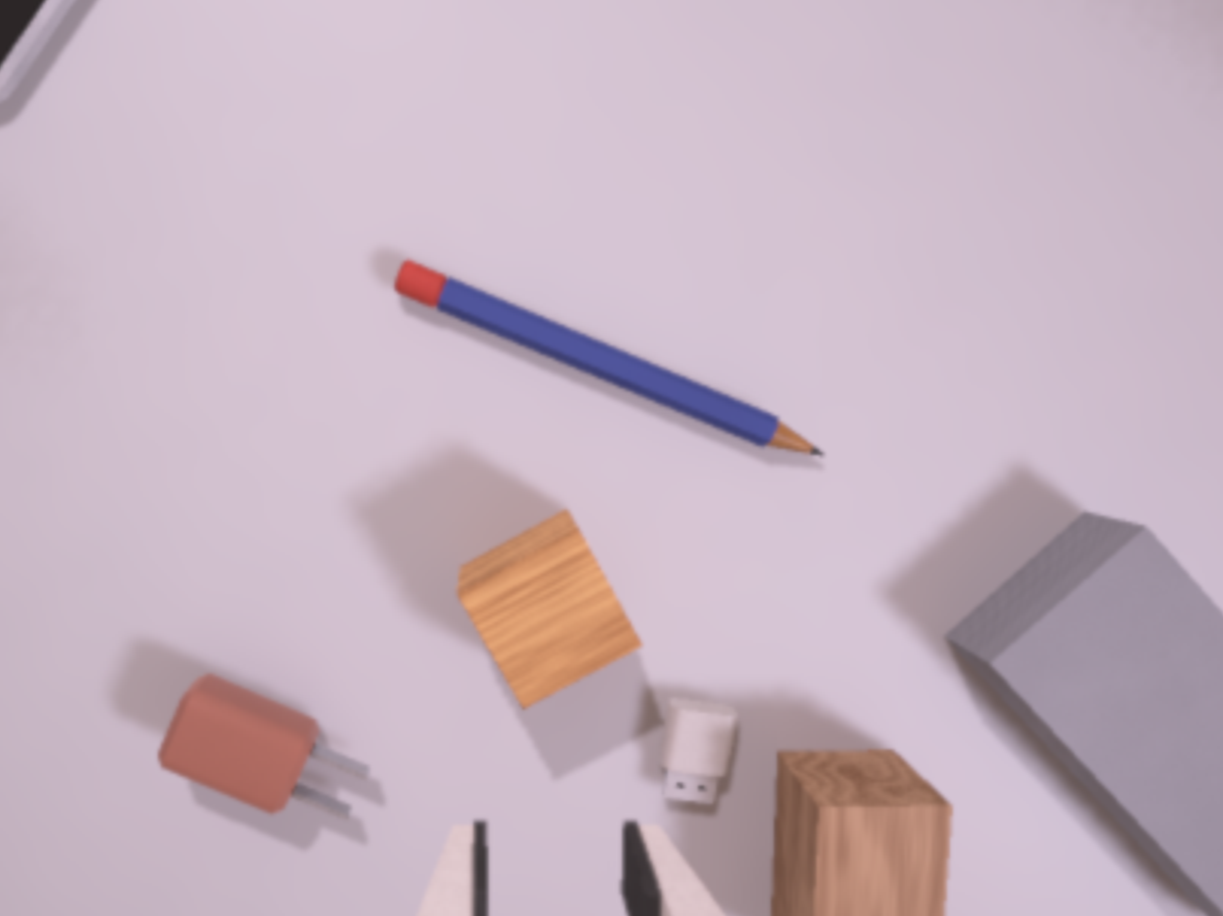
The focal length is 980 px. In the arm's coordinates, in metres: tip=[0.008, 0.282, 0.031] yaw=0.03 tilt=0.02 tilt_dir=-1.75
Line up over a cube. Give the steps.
Cube: at (544, 608)
Going straight down, the gripper lands at: (523, 638)
Gap right in the picture ≈ 0.004 m
Gap up in the picture ≈ 0.008 m
Picture right, in the arm's axes = (cos(yaw), sin(yaw)) = (cos(0.03), sin(0.03)) = (1.000, 0.030)
Picture up, in the arm's axes = (-sin(yaw), cos(yaw)) = (-0.030, 1.000)
Move = gap right × picture right + gap up × picture up = 0.004 × (1.000, 0.030) + 0.008 × (-0.030, 1.000) = (0.004, 0.008) m
Goal = tip + move = (0.008, 0.282) + (0.004, 0.008) = (0.012, 0.290) m
Length of the move = √(0.004² + 0.008²) = 0.009 m
Lined up before moving (within 0.02 m)? 0.009 < 0.02, so yes
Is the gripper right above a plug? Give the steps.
Plug: at (696, 747)
Going straight down, the gripper lands at: (523, 638)
Gap right in the picture ≈ 0.048 m
Gap up in the picture ≈ -0.036 m
Picture right, in the arm's axes = (cos(yaw), sin(yaw)) = (cos(0.03), sin(0.03)) = (1.000, 0.030)
Picture up, in the arm's axes = (-sin(yaw), cos(yaw)) = (-0.030, 1.000)
Move = gap right × picture right + gap up × picture up = 0.048 × (1.000, 0.030) + (-0.036) × (-0.030, 1.000) = (0.049, -0.035) m
Goal = tip + move = (0.008, 0.282) + (0.049, -0.035) = (0.057, 0.247) m
Length of the move = √(0.049² + (-0.035)²) = 0.060 m
Lined up (within 0.02 m)? 0.060 ≥ 0.02, so no
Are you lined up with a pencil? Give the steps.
Pencil: at (596, 359)
Going straight down, the gripper lands at: (523, 638)
Gap right in the picture ≈ 0.018 m
Gap up in the picture ≈ 0.066 m
Picture right, in the arm's axes = (cos(yaw), sin(yaw)) = (cos(0.03), sin(0.03)) = (1.000, 0.030)
Picture up, in the arm's axes = (-sin(yaw), cos(yaw)) = (-0.030, 1.000)
Move = gap right × picture right + gap up × picture up = 0.018 × (1.000, 0.030) + 0.066 × (-0.030, 1.000) = (0.016, 0.067) m
Goal = tip + move = (0.008, 0.282) + (0.016, 0.067) = (0.024, 0.349) m
Length of the move = √(0.016² + 0.067²) = 0.069 m
Lined up (within 0.02 m)? 0.069 ≥ 0.02, so no
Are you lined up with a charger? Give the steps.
Charger: at (250, 747)
Going straight down, the gripper lands at: (523, 638)
Gap right in the picture ≈ -0.070 m
Gap up in the picture ≈ -0.032 m
Picture right, in the arm's axes = (cos(yaw), sin(yaw)) = (cos(0.03), sin(0.03)) = (1.000, 0.030)
Picture up, in the arm's axes = (-sin(yaw), cos(yaw)) = (-0.030, 1.000)
Move = gap right × picture right + gap up × picture up = -0.070 × (1.000, 0.030) + (-0.032) × (-0.030, 1.000) = (-0.069, -0.034) m
Goal = tip + move = (0.008, 0.282) + (-0.069, -0.034) = (-0.061, 0.248) m
Length of the move = √((-0.069)² + (-0.034)²) = 0.077 m
Lined up (within 0.02 m)? 0.077 ≥ 0.02, so no
